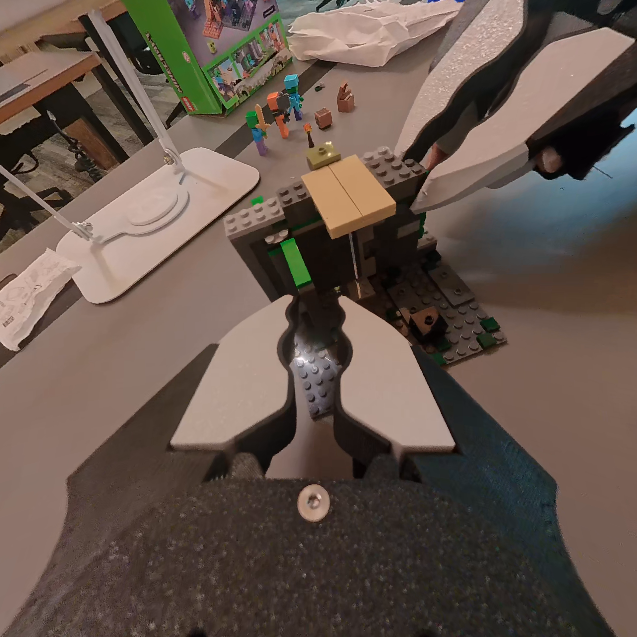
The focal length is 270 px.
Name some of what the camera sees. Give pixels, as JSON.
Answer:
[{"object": "lego build", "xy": [348, 241]}]

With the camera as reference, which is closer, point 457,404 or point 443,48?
point 457,404

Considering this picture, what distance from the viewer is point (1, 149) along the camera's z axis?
1097mm

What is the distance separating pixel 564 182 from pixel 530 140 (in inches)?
5.81

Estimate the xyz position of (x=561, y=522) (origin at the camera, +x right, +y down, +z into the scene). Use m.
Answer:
(0.110, 0.092, 0.121)

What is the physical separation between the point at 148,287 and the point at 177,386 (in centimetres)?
22.5

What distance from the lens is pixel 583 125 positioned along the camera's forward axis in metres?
0.114

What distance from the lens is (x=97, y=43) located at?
952mm

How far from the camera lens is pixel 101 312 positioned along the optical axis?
0.833 ft

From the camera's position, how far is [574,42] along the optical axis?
0.356 feet

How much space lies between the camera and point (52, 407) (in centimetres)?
21.0

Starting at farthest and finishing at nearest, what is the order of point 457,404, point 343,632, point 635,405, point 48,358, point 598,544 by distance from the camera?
point 48,358
point 635,405
point 598,544
point 457,404
point 343,632

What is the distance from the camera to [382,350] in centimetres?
9.3

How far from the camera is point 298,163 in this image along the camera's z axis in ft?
1.017

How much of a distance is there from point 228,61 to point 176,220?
28.1cm

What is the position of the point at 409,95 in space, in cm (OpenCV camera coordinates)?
(11.3, -27.6, 33.1)

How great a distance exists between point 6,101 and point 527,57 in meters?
1.624

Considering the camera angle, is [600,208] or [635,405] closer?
[635,405]
